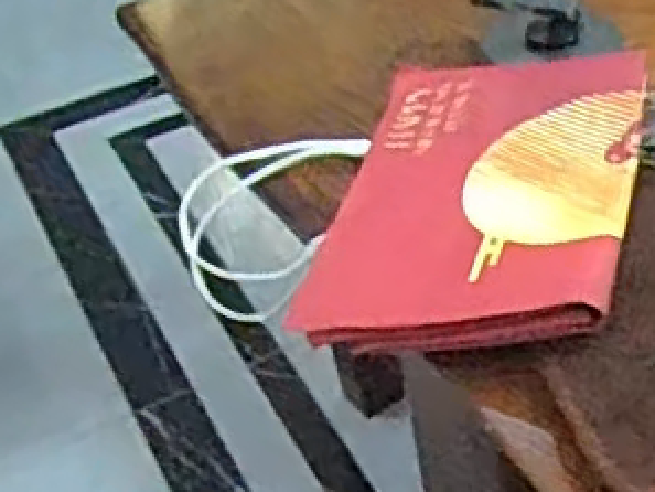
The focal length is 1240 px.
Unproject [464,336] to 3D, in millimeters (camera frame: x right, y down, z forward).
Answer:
(56, 37, 510)

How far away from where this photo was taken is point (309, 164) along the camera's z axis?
2.220ft

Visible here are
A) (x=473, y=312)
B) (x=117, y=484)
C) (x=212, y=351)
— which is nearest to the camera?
(x=473, y=312)

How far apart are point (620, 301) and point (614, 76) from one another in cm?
18.3

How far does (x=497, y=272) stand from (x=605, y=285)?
0.05 meters

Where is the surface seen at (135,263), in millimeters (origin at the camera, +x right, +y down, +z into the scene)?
(-254, 23, 1707)

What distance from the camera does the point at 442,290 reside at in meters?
0.54

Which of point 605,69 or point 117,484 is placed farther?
point 117,484

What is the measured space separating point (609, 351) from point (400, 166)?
0.585 ft

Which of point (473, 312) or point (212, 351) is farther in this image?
point (212, 351)

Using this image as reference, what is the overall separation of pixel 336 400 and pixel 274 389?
104mm

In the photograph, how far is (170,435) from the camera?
1515 mm

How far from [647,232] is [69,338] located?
45.43 inches

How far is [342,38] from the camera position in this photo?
0.78m

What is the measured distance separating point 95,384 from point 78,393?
2.2cm

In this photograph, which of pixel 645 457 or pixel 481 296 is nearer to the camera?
pixel 645 457

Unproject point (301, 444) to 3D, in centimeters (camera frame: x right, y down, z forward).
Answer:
(-3.0, 23.4, 148.9)

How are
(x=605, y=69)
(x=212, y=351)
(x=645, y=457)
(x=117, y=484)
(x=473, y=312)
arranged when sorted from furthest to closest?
(x=212, y=351), (x=117, y=484), (x=605, y=69), (x=473, y=312), (x=645, y=457)

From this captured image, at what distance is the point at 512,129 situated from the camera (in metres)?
0.64

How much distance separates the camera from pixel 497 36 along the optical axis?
74.5cm

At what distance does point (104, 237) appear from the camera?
1.74m

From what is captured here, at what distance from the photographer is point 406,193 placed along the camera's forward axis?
612 millimetres

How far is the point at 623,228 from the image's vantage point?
21.21 inches
